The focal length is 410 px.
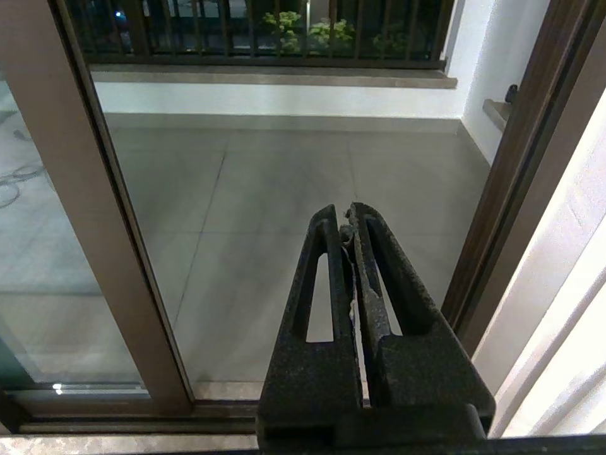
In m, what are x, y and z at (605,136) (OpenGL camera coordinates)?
(0.297, 0.089, -0.388)

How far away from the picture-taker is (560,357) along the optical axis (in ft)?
1.68

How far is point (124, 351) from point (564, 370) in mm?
765

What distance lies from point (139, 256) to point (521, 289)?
563 millimetres

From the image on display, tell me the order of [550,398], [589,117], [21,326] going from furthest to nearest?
[21,326]
[550,398]
[589,117]

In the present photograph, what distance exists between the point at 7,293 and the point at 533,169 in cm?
85.0

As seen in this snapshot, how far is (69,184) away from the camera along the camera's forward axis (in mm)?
545

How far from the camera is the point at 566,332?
1.622 feet

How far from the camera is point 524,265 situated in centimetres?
53.8

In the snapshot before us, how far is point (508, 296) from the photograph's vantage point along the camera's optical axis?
1.914 feet

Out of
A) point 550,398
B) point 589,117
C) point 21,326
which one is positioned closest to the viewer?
point 589,117

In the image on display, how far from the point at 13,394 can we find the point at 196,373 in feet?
1.43

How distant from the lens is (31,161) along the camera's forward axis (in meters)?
0.53

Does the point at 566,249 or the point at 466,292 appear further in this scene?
the point at 466,292

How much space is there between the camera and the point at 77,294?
27.86 inches

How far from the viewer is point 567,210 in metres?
0.45

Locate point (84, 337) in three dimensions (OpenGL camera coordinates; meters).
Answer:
(-0.427, -0.216, -0.799)

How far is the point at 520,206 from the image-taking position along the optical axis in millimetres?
501

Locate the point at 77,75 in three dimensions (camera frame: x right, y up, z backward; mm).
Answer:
(-251, 170, -457)

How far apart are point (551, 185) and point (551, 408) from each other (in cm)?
31.9

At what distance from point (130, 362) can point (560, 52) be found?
89.0 cm

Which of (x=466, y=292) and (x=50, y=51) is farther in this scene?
(x=466, y=292)

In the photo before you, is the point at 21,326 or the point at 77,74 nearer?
the point at 77,74
